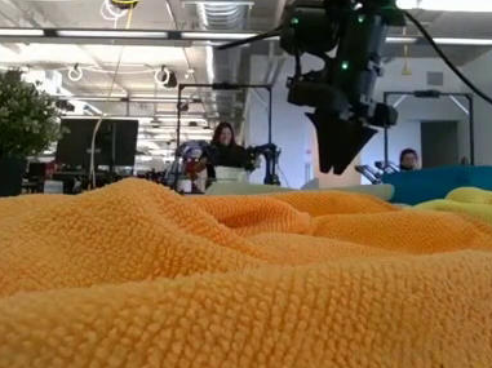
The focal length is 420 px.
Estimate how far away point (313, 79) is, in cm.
54.8
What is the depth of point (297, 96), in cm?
48.8
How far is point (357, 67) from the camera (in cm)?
51.6
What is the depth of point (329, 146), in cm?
52.2
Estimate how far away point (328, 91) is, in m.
0.464
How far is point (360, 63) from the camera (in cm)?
51.3
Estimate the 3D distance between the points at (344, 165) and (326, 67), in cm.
13.2
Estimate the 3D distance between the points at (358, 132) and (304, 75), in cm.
10.5
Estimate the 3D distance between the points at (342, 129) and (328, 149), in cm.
3.4
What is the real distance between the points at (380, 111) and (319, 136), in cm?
10.7
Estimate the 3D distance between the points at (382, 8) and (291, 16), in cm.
11.5
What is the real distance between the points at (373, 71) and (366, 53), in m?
0.025
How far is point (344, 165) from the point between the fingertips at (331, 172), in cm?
2.3
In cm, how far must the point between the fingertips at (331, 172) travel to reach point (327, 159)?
3.2
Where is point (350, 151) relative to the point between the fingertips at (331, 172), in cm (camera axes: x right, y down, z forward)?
2.7, -2.7, 0.7
